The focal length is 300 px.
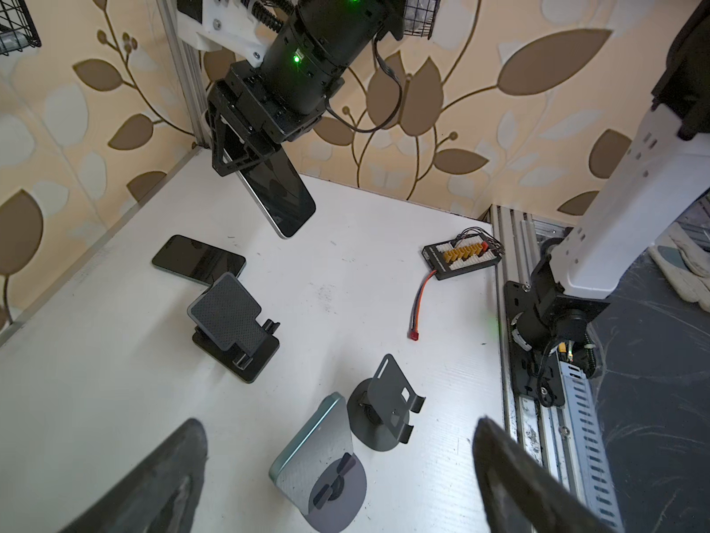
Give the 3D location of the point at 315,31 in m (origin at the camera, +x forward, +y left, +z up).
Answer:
(0.216, 0.029, 0.162)

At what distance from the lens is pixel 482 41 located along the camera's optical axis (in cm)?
50.1

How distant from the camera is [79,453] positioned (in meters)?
0.334

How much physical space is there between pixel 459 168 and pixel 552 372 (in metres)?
0.412

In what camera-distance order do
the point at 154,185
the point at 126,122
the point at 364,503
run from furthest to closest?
the point at 154,185 → the point at 126,122 → the point at 364,503

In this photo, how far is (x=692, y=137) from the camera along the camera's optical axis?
0.780 feet

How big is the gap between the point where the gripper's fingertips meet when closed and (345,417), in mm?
172

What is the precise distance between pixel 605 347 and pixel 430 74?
0.532 meters

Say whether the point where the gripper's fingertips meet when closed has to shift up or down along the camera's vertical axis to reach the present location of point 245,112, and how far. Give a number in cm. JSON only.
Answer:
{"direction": "up", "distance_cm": 17.1}

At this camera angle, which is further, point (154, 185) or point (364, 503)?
point (154, 185)

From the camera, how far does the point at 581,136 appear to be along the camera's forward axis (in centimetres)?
56.6

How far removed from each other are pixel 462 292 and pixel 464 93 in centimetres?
34.6

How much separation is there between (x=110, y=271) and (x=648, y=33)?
0.898 meters

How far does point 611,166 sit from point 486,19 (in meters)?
0.358

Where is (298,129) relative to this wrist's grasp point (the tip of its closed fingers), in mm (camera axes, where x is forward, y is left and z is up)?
(172, 47, 167)

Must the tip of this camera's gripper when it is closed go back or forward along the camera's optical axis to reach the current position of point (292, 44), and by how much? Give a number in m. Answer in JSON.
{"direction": "forward", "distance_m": 0.131}

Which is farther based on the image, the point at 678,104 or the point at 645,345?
the point at 645,345

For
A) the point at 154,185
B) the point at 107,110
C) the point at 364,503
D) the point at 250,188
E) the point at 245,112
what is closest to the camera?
the point at 245,112

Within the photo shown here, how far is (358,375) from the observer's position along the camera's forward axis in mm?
431

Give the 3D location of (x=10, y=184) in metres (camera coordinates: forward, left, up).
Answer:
(0.386, 0.475, 0.106)

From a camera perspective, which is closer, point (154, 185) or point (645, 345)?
point (645, 345)

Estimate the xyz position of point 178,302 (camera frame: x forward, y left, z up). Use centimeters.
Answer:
(45.9, 28.1, -5.4)

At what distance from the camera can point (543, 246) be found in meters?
0.619

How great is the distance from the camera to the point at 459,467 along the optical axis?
0.381m

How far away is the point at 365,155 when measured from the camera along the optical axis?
69.5 cm

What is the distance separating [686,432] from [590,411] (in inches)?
5.20

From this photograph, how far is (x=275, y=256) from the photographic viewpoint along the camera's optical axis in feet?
1.763
